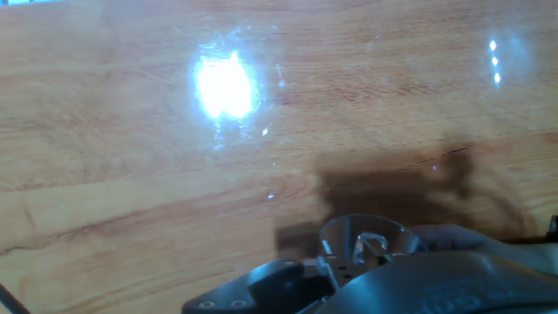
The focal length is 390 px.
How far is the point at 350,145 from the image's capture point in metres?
0.371

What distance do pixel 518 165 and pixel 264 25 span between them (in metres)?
0.273

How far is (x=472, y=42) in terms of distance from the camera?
1.206 ft

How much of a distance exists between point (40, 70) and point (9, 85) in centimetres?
3.2

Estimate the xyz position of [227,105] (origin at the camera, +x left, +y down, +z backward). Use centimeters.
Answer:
(5.3, -4.9, -36.5)

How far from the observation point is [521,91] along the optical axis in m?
0.372

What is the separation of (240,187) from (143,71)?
0.453ft

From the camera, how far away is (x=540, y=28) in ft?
1.208

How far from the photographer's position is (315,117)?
36.9 centimetres

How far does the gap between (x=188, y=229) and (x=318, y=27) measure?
22.4 centimetres

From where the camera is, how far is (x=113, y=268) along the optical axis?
37.3 centimetres

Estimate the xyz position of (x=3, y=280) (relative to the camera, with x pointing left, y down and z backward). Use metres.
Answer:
(0.265, 0.114, -0.370)

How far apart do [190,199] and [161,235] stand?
0.144 ft

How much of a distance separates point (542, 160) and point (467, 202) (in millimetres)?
82

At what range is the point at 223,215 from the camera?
373 mm

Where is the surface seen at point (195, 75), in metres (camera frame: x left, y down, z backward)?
(0.082, -0.076, -0.363)

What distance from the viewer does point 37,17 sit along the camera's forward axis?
1.165 ft

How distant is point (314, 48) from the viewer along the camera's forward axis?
36.4 centimetres
